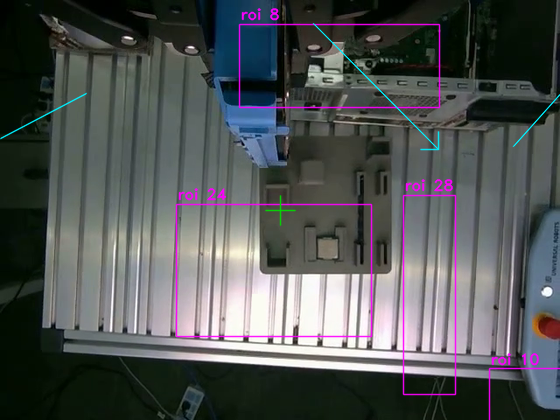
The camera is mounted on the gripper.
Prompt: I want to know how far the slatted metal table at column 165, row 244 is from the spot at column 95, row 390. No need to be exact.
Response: 125 centimeters

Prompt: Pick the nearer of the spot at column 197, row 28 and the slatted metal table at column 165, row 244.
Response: the spot at column 197, row 28

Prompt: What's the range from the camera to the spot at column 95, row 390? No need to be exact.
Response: 142 centimeters

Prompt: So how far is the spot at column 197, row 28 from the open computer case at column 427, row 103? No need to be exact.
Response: 39 centimeters

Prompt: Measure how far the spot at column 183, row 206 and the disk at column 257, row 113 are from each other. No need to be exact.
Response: 47 centimeters

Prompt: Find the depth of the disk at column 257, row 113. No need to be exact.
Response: 12 centimeters

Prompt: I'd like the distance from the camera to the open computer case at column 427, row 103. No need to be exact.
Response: 42 centimeters

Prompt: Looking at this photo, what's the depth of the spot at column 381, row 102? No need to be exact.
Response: 43 centimeters

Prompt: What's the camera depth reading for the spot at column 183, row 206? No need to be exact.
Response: 56 centimeters

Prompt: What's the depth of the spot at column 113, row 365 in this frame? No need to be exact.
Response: 142 centimeters

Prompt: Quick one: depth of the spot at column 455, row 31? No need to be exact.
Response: 49 centimeters

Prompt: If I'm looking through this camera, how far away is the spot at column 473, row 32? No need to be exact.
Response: 46 centimeters

